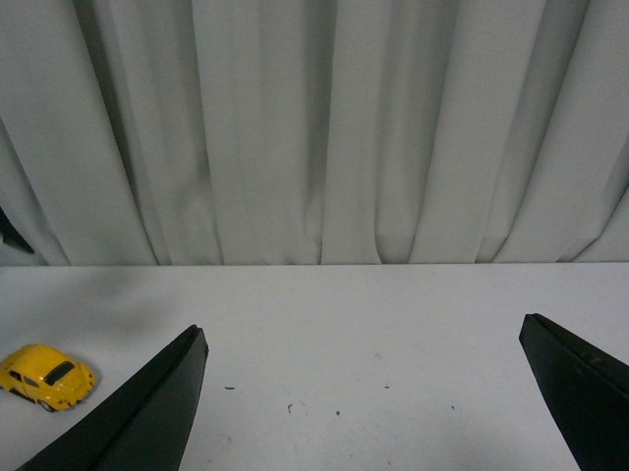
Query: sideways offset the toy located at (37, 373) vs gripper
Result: Left by 26.5 cm
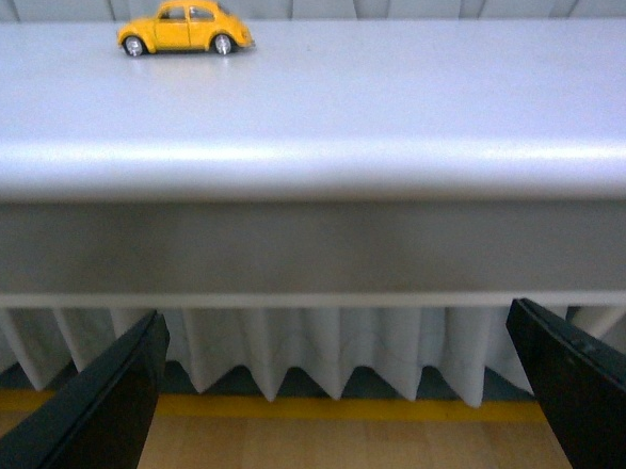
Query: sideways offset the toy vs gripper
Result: Left by 9.0 cm
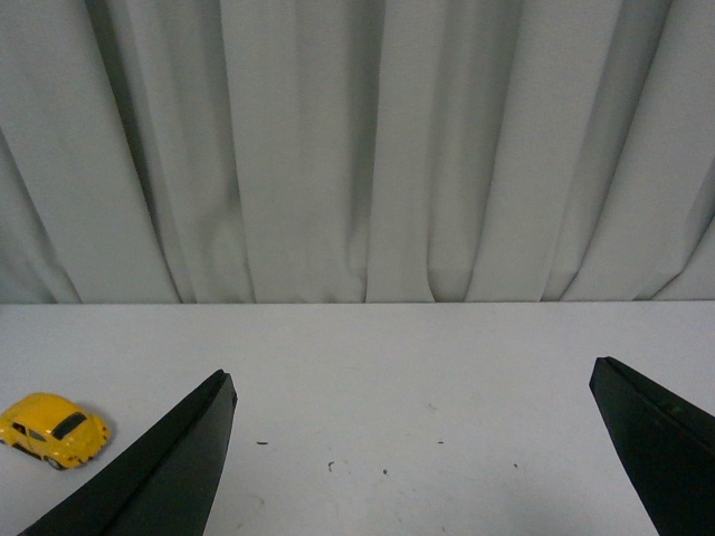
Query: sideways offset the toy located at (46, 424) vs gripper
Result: Left by 26.3 cm
